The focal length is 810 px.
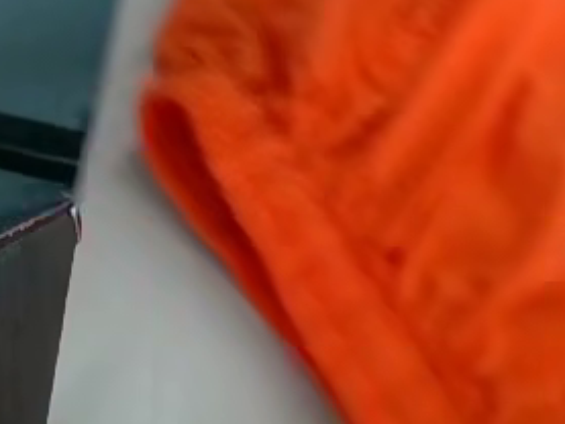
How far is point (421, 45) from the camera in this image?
24.8cm

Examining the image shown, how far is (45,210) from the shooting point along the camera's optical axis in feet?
0.308

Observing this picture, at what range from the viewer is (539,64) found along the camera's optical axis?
0.864ft

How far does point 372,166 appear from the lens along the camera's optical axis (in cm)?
22.1

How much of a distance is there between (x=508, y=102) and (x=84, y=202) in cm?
13.4

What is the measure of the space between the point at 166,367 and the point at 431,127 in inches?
4.09

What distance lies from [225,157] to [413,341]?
0.064 m

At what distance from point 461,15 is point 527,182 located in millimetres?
63

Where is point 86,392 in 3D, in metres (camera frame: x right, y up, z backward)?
(-0.043, -0.039, -0.177)

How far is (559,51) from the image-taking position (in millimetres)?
270

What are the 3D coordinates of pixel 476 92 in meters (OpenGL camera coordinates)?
(0.060, 0.037, -0.247)

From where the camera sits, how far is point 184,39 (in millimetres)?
212

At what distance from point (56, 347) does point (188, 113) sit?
113mm

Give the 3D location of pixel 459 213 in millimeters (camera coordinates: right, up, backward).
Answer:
(49, 0, -223)

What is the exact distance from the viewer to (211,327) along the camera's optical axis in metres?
0.197

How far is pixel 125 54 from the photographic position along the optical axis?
0.214m

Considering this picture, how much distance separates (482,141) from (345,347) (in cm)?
8.6

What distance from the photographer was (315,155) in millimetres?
211
